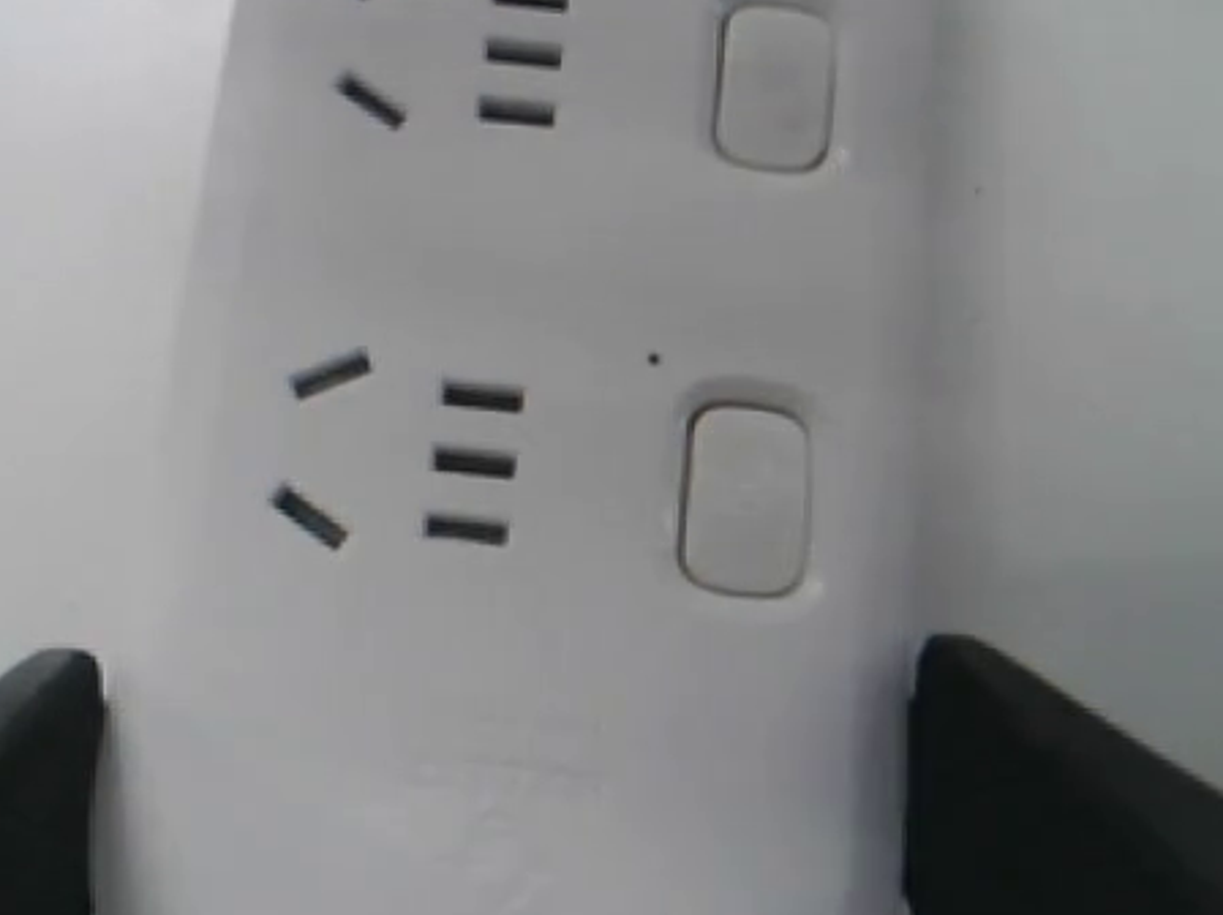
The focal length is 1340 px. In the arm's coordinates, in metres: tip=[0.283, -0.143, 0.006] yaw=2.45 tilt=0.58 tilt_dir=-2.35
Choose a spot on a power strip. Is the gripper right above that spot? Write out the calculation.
Power strip: pixel (527, 772)
Where the gripper would land: (510, 795)
Error right in the image ≈ 0.001 m
Error up in the image ≈ 0.002 m
Image right, in the arm's axes = (cos(yaw), sin(yaw)) = (cos(2.45), sin(2.45)) = (-0.770, 0.638)
Image up, in the arm's axes = (-sin(yaw), cos(yaw)) = (-0.638, -0.770)
Move = error right × image right + error up × image up = 0.001 × (-0.770, 0.638) + 0.002 × (-0.638, -0.770) = (-0.002, -0.001) m
New position = tip + move = (0.283, -0.143) + (-0.002, -0.001) = (0.281, -0.144) m
Length of the move = √((-0.002)² + (-0.001)²) = 0.002 m
Lined up (within 0.02 m)? 0.002 < 0.02, so yes
